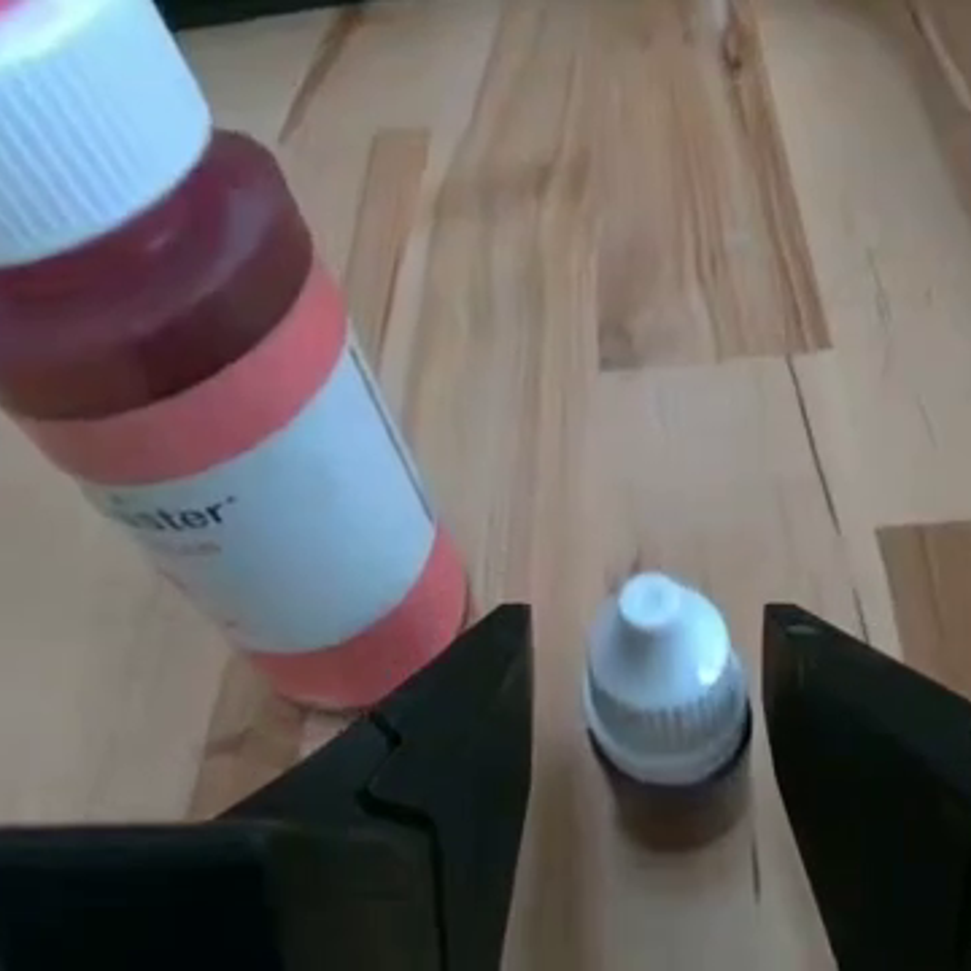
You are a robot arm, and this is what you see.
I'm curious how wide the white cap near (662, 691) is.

1.8 cm.

